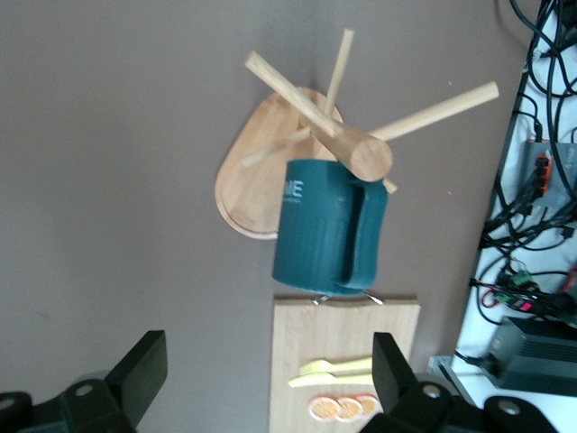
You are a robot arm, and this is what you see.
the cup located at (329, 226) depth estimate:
24 cm.
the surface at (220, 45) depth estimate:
43 cm.
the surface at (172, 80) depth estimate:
44 cm.
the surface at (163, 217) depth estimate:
50 cm.
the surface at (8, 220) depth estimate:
48 cm.
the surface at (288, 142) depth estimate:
35 cm.
